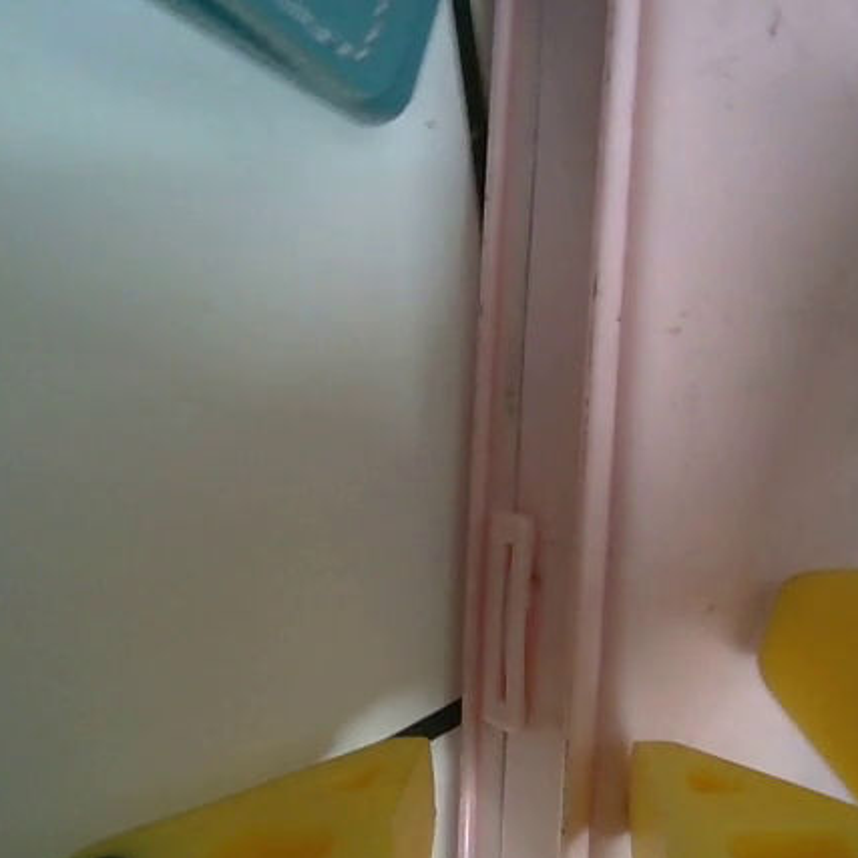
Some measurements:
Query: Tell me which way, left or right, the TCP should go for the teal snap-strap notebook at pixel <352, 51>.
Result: left
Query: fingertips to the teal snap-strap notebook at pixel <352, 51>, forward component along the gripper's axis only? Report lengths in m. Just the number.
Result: 0.02
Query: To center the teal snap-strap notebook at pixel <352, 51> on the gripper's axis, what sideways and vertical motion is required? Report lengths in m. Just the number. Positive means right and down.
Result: -0.02, -0.08
